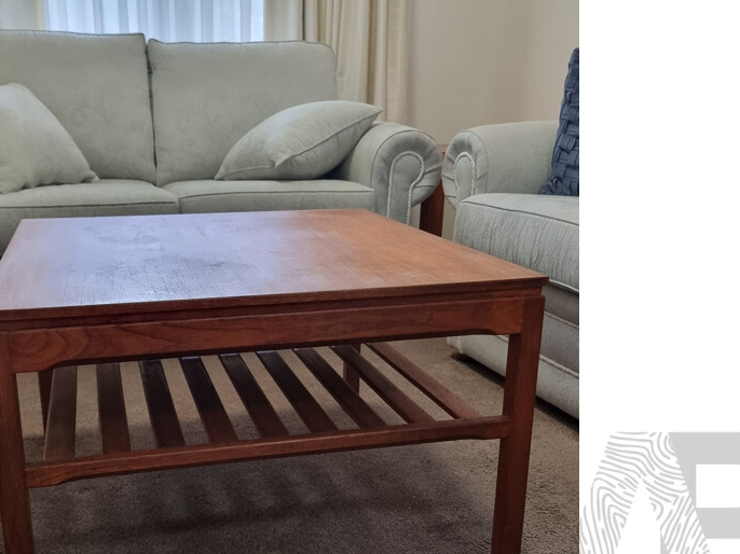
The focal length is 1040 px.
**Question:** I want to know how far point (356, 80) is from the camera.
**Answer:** around 378 cm

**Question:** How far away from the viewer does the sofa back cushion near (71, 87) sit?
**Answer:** around 311 cm

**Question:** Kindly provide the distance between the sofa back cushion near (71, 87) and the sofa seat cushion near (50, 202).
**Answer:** around 64 cm

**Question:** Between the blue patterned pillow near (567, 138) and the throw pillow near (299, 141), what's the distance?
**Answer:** around 75 cm

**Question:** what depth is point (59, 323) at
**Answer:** around 153 cm

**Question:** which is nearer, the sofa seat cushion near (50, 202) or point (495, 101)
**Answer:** the sofa seat cushion near (50, 202)

